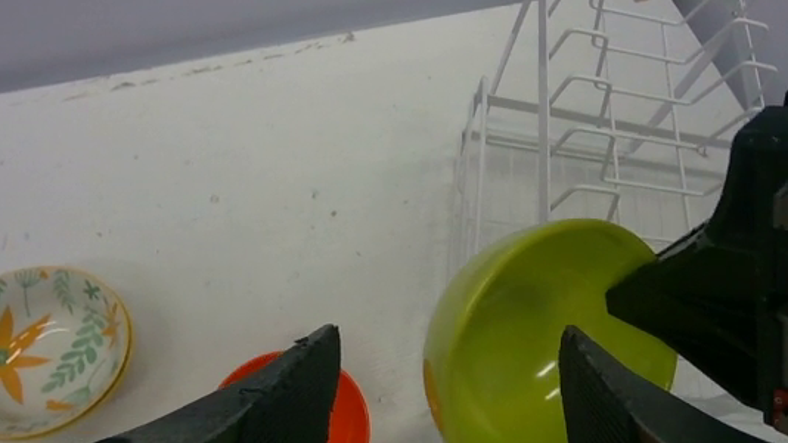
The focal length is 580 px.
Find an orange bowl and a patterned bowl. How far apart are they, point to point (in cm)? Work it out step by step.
Orange bowl: pixel (350, 427), depth ≈ 43.7 cm
Patterned bowl: pixel (61, 321), depth ≈ 44.2 cm
Gap in the image plane ≈ 24.0 cm
Depth gap = 44.2 − 43.7 = 0.5 cm
Distance = √(gap in the image plane² + depth gap²) = √(24.0² + 0.5²) = 24.0 cm
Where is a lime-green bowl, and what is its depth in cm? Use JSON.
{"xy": [540, 281], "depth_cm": 24.2}
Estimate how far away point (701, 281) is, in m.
0.201
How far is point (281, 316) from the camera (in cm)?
50.4
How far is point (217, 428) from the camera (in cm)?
8.4
